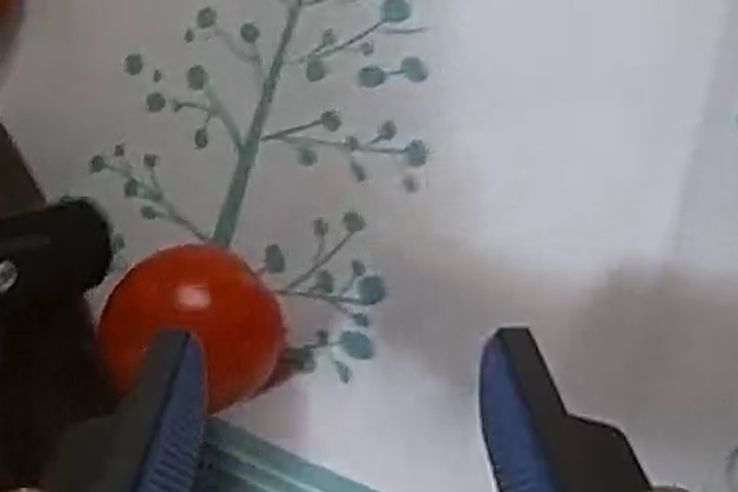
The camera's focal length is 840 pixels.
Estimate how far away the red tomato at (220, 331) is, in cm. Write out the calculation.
Real size ≈ 3.4 cm
Edge pixels: (106, 304), (283, 346)
Size in pixels = √((283 − 106)² + (346 − 304)²) = 182 px
Distance from the camera = focal length × real size / size in pixels = 840 × 3.4 / 182 = 15.7 cm
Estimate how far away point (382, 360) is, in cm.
15.9
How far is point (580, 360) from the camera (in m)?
0.147
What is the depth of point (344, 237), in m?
0.169
